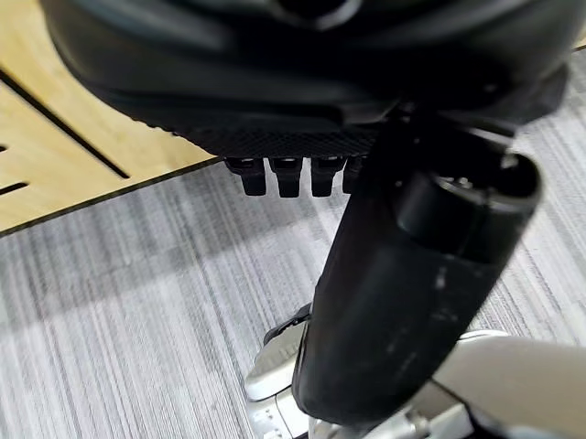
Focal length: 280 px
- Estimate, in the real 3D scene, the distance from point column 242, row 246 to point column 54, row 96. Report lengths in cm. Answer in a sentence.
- The 3D distance between point column 242, row 246 and point column 54, row 96 comes to 39.6 cm.
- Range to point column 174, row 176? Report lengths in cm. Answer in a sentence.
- The depth of point column 174, row 176 is 66.4 cm.
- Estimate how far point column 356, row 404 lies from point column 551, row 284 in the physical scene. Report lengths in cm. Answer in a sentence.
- Taking depth into account, point column 551, row 284 and point column 356, row 404 are 81.1 cm apart.
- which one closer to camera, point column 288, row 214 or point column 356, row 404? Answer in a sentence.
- In the depth comparison of point column 288, row 214 and point column 356, row 404, the closer one is point column 356, row 404.
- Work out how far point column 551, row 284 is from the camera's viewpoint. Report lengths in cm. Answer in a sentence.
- The distance from the camera to point column 551, row 284 comes out to 65.9 cm.
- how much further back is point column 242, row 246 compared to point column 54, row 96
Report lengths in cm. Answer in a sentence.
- From the viewpoint, point column 242, row 246 is farther than point column 54, row 96 by approximately 29.8 cm.
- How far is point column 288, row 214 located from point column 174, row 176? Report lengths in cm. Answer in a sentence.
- The 3D distance between point column 288, row 214 and point column 174, row 176 comes to 29.0 cm.
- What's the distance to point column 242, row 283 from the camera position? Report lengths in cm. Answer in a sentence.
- The depth of point column 242, row 283 is 62.1 cm.
